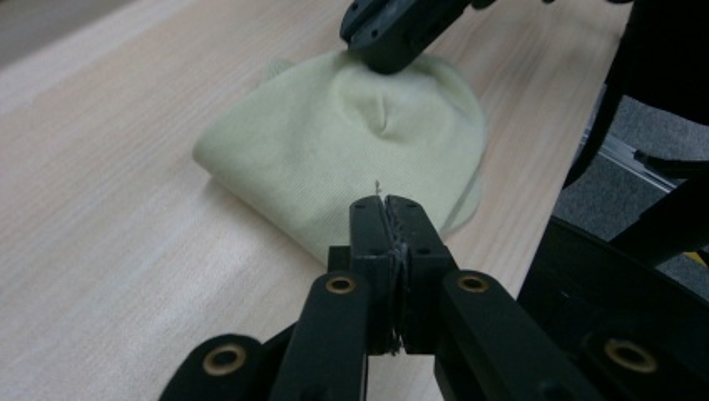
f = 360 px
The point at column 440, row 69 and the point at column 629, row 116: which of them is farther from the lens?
the point at column 629, row 116
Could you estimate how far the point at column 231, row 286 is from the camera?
120 mm
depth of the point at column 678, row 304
357 mm
